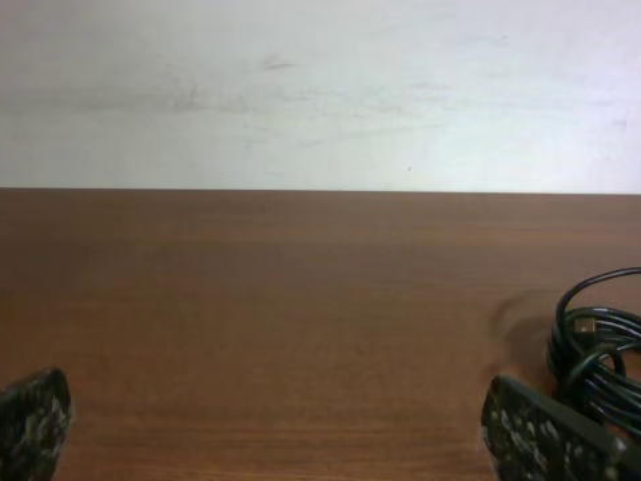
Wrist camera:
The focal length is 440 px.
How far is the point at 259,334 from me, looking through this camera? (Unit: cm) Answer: 36.9cm
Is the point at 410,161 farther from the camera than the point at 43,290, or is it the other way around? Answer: the point at 410,161
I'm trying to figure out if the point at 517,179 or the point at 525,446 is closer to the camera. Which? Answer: the point at 525,446
